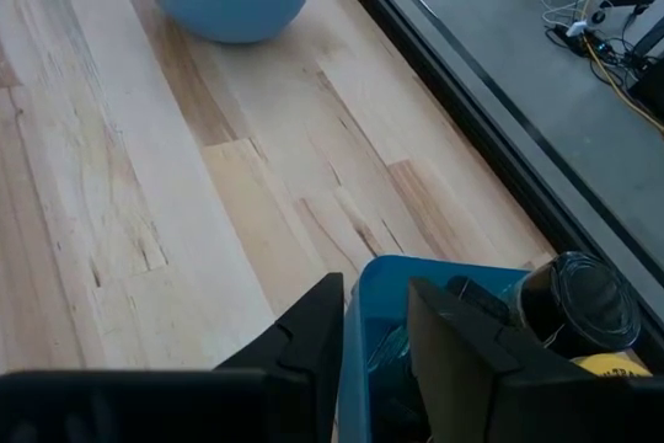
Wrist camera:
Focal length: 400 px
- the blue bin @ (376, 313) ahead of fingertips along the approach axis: 0.08 metres
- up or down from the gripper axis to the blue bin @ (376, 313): down
